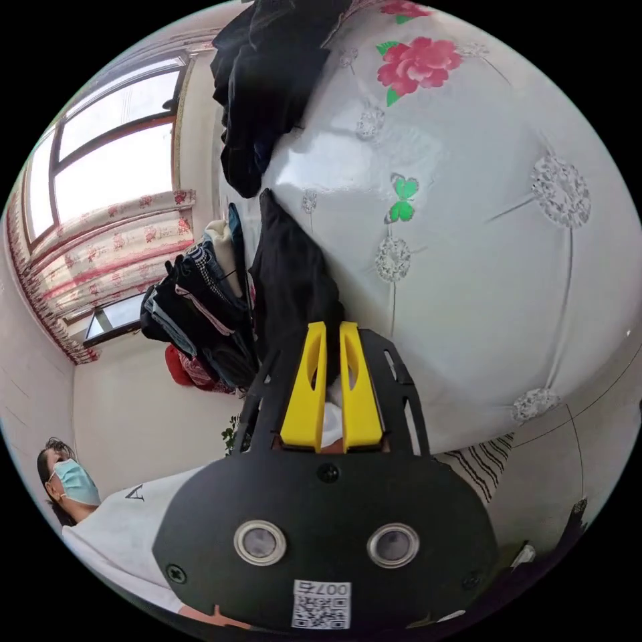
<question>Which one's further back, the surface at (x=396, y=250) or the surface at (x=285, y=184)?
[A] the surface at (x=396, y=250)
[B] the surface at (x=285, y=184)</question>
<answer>B</answer>
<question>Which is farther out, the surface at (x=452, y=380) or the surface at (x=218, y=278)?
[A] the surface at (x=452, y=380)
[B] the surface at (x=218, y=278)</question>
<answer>B</answer>
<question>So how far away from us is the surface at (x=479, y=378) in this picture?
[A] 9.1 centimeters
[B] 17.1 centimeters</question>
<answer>A</answer>
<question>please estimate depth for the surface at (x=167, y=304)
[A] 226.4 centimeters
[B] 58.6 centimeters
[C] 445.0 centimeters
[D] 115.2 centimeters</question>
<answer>B</answer>
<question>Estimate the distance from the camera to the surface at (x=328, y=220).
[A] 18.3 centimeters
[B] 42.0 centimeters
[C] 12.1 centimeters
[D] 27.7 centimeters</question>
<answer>A</answer>
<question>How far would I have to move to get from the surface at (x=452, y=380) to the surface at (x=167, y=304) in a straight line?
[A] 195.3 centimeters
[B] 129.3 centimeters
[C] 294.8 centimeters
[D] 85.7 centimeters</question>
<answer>D</answer>
